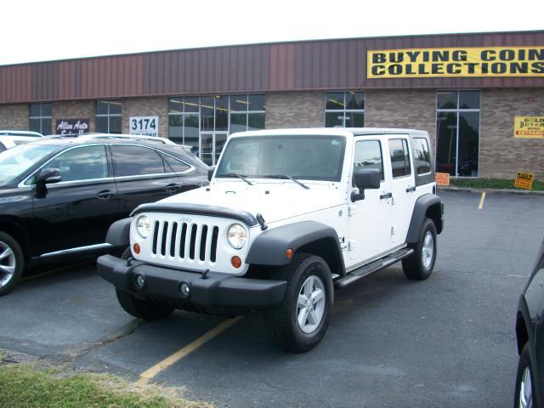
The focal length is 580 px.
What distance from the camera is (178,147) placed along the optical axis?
8711 millimetres

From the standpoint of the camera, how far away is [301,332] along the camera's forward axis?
470 centimetres

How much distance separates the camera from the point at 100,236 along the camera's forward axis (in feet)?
24.0

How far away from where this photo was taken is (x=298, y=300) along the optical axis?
472cm

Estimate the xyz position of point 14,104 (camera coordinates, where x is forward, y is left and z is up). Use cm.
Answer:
(2856, 1272, 488)

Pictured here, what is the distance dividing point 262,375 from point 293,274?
802 millimetres

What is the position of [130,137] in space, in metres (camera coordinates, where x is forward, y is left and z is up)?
(8.54, 2.09, 0.98)

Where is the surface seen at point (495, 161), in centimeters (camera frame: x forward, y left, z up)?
(2038, -788, 148)

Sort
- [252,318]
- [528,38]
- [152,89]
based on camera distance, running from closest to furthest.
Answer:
1. [252,318]
2. [528,38]
3. [152,89]

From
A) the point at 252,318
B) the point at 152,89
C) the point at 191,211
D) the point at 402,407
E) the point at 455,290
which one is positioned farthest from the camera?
the point at 152,89

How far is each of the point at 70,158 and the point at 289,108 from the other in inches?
626

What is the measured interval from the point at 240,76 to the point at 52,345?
740 inches

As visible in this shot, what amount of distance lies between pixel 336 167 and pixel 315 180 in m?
0.24

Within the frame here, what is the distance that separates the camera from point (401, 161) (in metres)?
7.07

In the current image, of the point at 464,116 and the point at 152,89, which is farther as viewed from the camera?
the point at 152,89

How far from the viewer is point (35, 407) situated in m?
3.72

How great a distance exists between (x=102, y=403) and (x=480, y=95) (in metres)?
19.4

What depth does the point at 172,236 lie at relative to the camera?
4.80 metres

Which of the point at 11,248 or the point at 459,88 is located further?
the point at 459,88

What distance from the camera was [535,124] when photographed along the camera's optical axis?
19844 millimetres

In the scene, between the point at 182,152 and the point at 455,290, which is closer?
the point at 455,290

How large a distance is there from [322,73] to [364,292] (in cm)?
1591

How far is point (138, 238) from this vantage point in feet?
16.5
